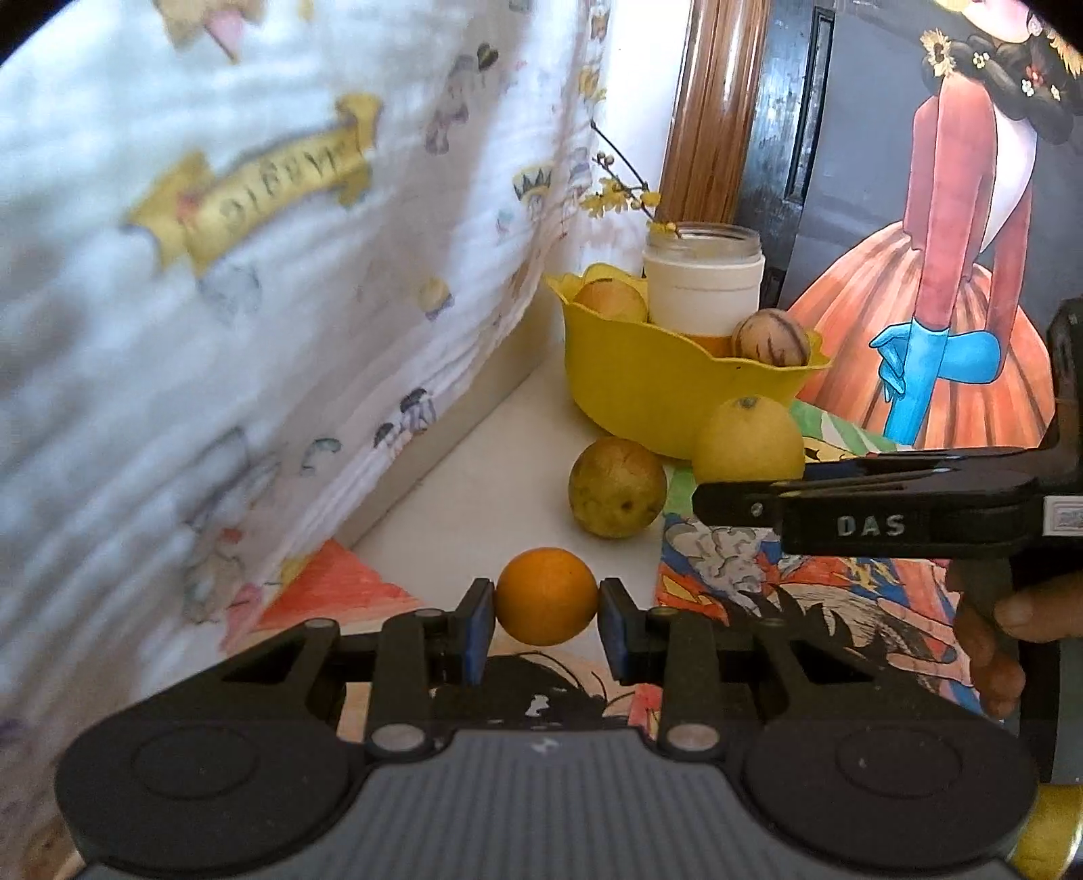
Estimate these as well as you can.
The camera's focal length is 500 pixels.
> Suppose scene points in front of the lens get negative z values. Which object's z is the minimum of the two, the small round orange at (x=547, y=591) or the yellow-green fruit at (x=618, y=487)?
the yellow-green fruit
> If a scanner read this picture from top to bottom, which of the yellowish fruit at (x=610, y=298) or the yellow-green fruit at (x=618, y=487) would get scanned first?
the yellowish fruit
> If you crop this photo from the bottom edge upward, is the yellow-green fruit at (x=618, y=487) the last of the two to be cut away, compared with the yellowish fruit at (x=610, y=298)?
no
